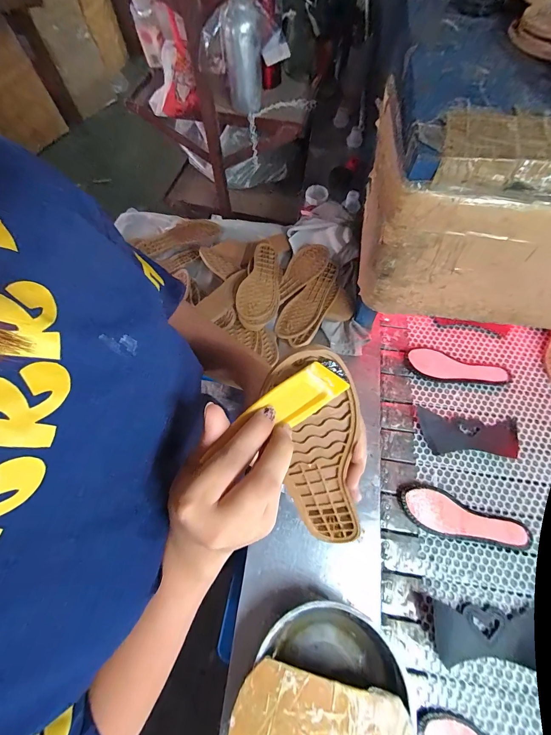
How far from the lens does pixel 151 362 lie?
22.3 centimetres

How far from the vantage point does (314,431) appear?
0.278m

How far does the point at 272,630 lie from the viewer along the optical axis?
0.461m

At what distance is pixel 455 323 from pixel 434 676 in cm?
70.3

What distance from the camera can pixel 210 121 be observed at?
0.817m

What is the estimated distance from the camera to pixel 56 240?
19.9 cm

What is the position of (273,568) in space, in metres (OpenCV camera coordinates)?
(-0.004, 0.351, 0.538)

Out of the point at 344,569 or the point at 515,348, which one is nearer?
the point at 344,569

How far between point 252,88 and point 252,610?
1.148 meters

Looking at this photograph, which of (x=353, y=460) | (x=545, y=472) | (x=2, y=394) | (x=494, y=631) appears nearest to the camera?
(x=2, y=394)

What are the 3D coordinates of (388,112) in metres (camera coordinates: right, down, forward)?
(0.191, -0.429, 0.519)

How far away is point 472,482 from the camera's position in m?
0.615

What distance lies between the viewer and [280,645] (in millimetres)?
477

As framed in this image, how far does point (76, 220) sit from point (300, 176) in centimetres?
110.4

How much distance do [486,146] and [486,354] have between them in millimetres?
483

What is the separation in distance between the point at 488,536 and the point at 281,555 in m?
0.384

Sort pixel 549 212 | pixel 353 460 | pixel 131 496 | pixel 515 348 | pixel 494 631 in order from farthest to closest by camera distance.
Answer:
pixel 515 348
pixel 494 631
pixel 549 212
pixel 353 460
pixel 131 496

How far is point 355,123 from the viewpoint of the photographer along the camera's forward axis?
42.00 inches

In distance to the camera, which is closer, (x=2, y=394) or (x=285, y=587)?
(x=2, y=394)

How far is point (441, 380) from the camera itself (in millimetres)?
705

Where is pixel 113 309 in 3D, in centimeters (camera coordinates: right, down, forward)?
(-11.3, -4.0, 21.5)

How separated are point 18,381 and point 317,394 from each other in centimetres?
18.5

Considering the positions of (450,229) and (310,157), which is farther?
(310,157)
